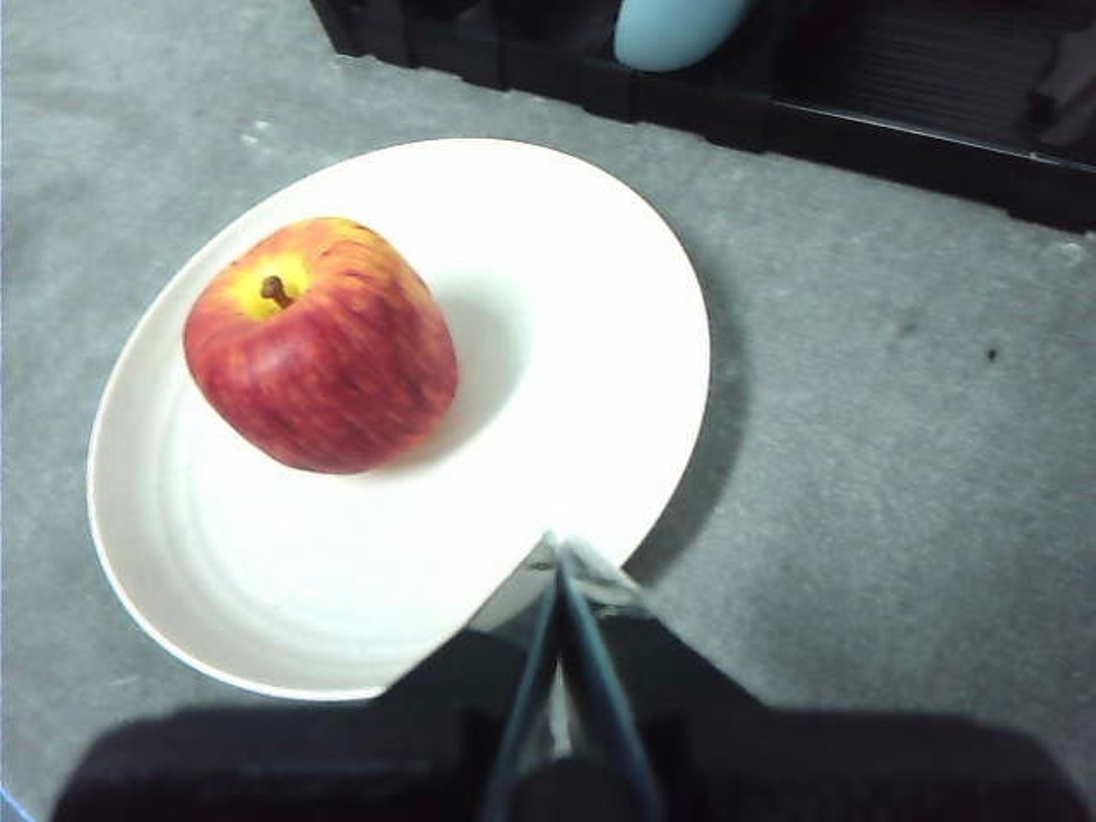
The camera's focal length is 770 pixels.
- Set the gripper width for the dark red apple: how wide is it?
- 6.8 centimeters.
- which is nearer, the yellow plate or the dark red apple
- The dark red apple.
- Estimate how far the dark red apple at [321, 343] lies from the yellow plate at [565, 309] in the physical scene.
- 9.5 centimeters.
